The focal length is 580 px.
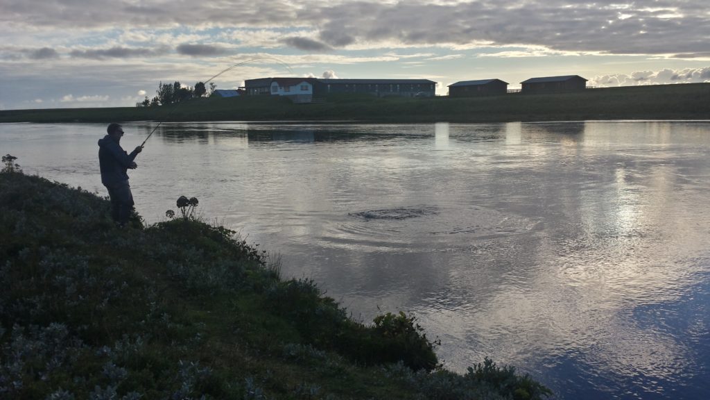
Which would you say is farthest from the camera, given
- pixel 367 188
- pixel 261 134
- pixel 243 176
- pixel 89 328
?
pixel 261 134

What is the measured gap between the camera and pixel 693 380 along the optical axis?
23.3 ft

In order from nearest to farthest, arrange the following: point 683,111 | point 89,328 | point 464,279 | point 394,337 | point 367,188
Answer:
point 89,328
point 394,337
point 464,279
point 367,188
point 683,111

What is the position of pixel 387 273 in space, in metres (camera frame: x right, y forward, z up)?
(0.62, 11.11, -1.41)

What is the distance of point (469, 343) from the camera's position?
26.9 ft

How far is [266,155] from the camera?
32.7 m

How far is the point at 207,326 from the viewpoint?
301 inches

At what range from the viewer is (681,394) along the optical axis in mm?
6812

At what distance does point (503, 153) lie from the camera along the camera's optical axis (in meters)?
32.1

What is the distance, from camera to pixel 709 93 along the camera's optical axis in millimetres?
77812

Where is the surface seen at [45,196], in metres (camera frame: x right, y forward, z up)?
(-7.36, 13.74, 0.07)

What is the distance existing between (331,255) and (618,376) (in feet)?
21.1

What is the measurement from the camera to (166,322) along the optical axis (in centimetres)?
716

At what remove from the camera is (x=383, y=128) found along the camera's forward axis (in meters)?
60.4

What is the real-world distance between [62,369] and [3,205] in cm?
862

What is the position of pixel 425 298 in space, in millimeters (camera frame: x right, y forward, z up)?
(1200, 9859, -1684)

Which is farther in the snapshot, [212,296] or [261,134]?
[261,134]

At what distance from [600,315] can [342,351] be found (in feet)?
13.6

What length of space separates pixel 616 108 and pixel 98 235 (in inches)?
3031

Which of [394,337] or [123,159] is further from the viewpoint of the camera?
[123,159]

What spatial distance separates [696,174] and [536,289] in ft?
51.8

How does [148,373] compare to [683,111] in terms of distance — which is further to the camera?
[683,111]

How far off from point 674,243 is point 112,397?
39.2 feet
